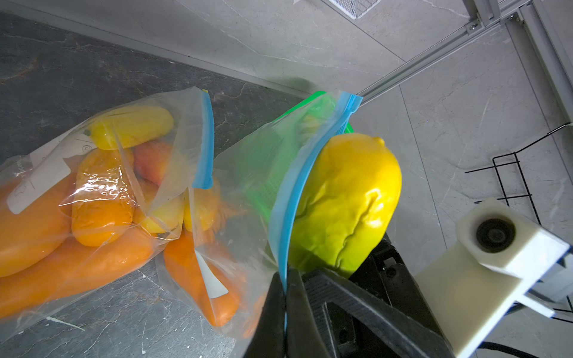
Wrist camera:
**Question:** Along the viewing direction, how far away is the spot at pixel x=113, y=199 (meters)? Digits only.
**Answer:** 0.219

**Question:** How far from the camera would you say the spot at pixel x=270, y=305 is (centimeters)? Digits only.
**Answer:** 7.2

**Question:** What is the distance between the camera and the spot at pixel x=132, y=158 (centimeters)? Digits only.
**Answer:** 24.3

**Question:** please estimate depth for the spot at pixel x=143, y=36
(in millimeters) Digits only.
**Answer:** 392

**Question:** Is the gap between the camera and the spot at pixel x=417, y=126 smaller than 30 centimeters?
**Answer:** nope

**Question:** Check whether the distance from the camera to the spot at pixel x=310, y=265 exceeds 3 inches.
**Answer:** yep

